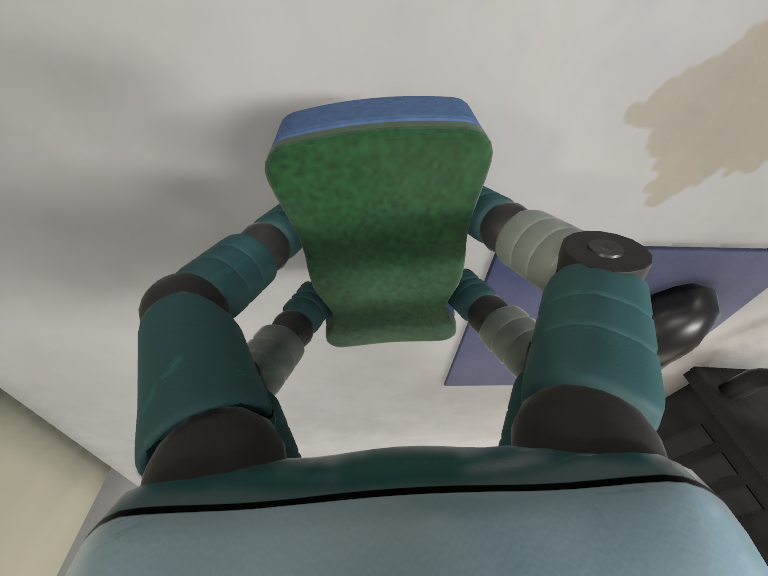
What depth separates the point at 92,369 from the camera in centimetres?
29.7

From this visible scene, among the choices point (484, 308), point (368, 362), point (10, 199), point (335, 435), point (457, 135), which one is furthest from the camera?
point (335, 435)

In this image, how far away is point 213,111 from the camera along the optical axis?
149 mm

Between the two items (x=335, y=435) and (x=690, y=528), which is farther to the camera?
(x=335, y=435)

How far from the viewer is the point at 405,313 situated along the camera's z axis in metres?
0.135

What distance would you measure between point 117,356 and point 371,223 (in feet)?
1.009

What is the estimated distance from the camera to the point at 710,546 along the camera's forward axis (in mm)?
28

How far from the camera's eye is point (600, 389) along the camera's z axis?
0.046 metres

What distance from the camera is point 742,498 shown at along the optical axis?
0.314 metres

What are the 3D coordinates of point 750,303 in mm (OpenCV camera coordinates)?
(311, 13, 270)

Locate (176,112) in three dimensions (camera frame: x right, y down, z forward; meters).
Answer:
(-0.097, -0.082, 0.149)

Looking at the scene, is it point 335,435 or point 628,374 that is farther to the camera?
point 335,435

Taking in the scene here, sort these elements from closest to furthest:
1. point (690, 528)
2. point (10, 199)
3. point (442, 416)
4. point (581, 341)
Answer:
point (690, 528) → point (581, 341) → point (10, 199) → point (442, 416)

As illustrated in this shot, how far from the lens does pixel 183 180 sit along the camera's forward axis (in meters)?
0.172

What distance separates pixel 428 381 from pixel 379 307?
234mm

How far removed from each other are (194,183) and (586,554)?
0.206 meters

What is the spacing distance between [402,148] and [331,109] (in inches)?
1.20

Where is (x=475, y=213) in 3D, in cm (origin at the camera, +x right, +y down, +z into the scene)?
(2.9, -2.3, 10.0)

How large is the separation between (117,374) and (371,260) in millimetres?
329

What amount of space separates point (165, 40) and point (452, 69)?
0.394 feet

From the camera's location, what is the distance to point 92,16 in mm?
124

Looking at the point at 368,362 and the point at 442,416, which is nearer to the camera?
the point at 368,362

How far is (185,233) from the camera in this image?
196mm
